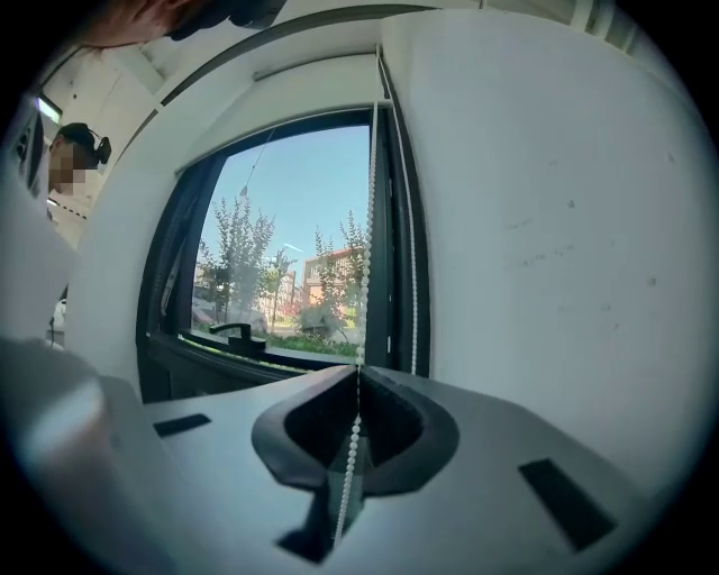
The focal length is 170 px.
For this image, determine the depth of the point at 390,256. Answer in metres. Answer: 0.262 m
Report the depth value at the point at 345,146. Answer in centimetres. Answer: 41.0 cm
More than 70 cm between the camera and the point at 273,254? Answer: no
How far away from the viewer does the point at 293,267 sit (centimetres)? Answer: 38.3 cm
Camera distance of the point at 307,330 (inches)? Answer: 14.5 in
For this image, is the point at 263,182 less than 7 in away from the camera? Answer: no
